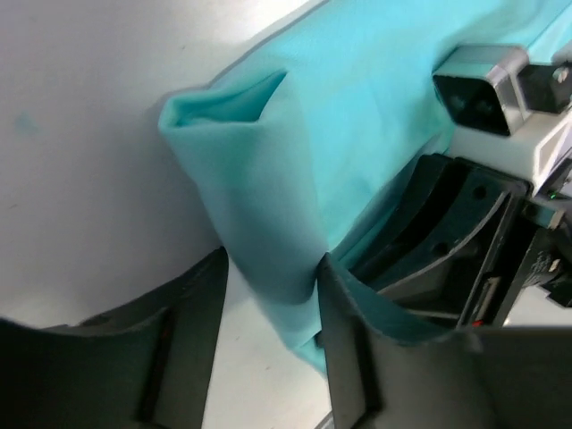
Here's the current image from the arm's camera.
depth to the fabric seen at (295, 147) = 0.114 meters
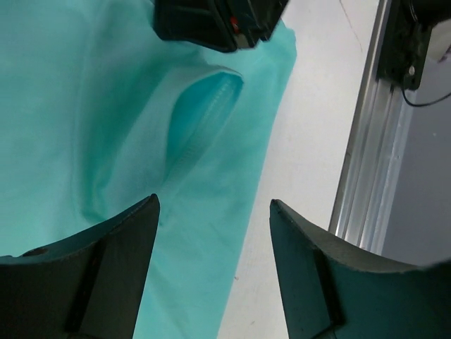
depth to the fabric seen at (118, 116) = 0.203 meters
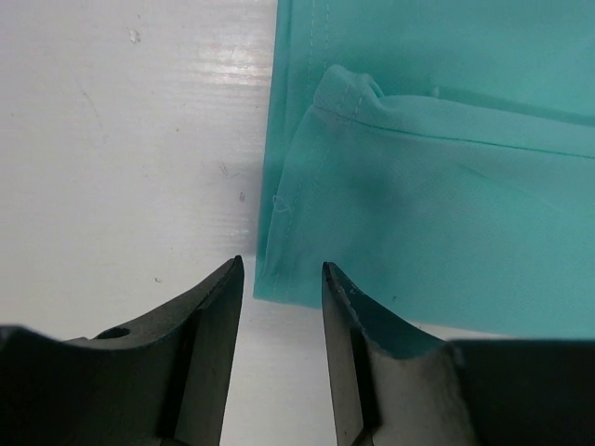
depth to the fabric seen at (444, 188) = 0.164 meters
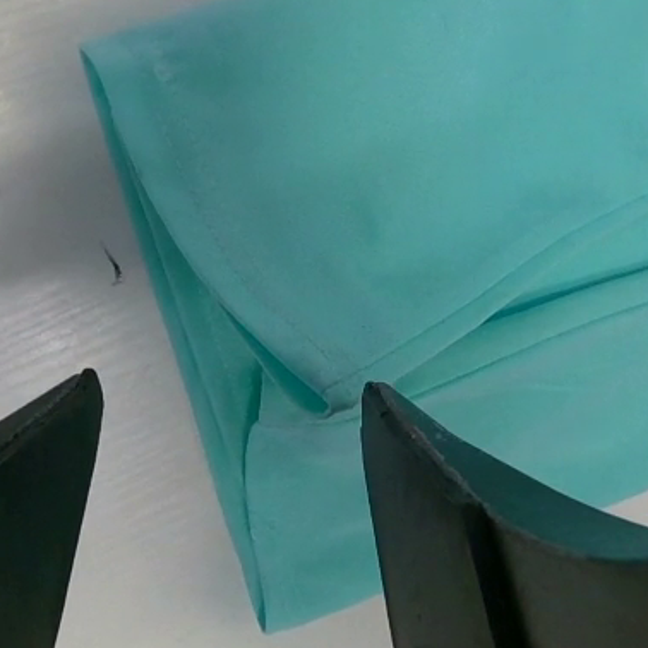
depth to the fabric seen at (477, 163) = 0.224 meters
